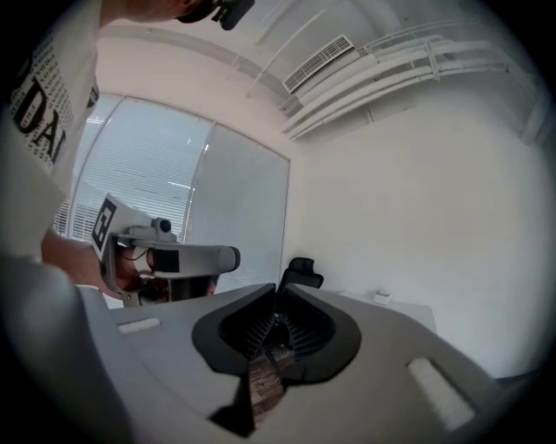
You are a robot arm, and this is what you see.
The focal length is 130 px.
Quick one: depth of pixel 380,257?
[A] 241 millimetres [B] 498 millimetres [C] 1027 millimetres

C

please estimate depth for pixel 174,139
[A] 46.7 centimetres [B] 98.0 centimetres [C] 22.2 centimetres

B

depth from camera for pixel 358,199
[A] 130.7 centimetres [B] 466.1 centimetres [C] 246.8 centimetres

A

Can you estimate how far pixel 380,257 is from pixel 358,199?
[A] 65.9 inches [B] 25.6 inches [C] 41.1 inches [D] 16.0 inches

B

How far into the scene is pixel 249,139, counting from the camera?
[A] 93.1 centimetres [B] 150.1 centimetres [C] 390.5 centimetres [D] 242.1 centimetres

B

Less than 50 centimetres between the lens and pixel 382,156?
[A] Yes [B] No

B

